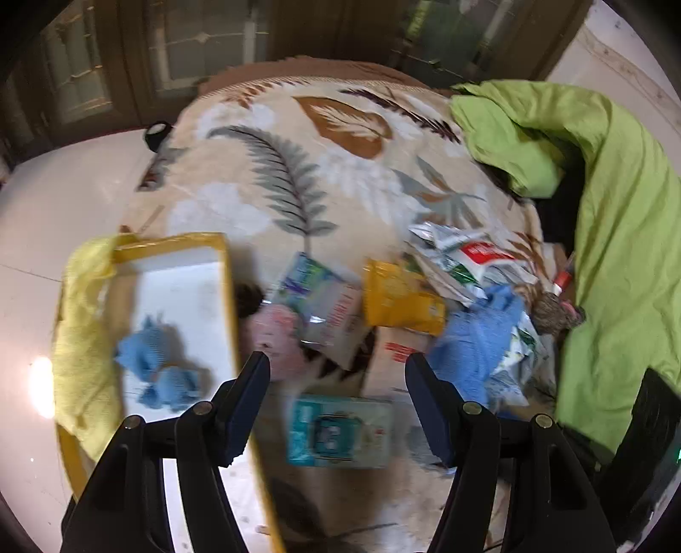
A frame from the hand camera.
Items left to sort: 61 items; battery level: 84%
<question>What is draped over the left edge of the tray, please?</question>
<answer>A yellow cloth.</answer>
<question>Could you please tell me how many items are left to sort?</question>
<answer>61 items.</answer>
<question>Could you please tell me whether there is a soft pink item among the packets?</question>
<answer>Yes, there is.</answer>
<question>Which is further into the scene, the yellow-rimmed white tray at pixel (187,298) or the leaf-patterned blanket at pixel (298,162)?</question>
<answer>From the camera's viewpoint, the farther of the yellow-rimmed white tray at pixel (187,298) and the leaf-patterned blanket at pixel (298,162) is the leaf-patterned blanket.</answer>
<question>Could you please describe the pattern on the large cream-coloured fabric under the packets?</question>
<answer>It is printed with leaves in brown, grey and white tones.</answer>
